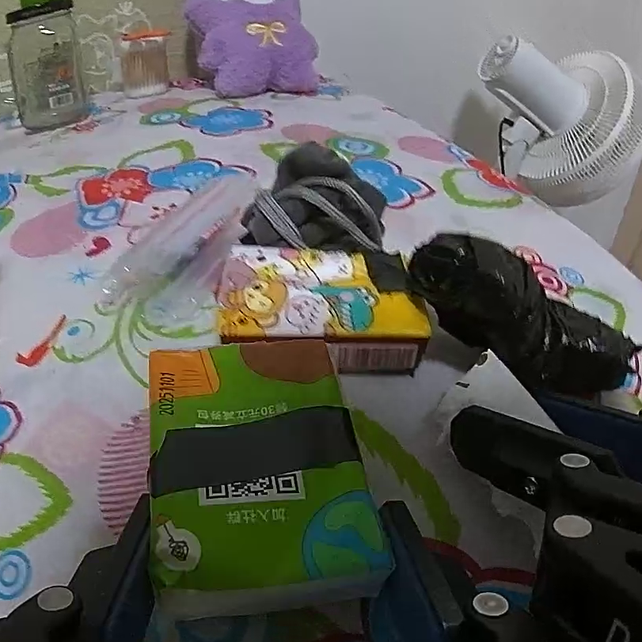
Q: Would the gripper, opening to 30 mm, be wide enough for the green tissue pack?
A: no
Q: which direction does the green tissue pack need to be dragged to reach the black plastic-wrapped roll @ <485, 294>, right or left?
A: right
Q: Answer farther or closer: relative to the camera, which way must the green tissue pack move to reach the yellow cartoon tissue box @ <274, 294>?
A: farther
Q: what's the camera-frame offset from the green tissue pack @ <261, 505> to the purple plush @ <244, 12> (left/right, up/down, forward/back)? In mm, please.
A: left by 25, up by 423 and forward by 310
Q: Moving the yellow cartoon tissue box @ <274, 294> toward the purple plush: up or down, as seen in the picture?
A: up
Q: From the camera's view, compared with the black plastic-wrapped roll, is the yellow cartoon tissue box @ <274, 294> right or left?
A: left
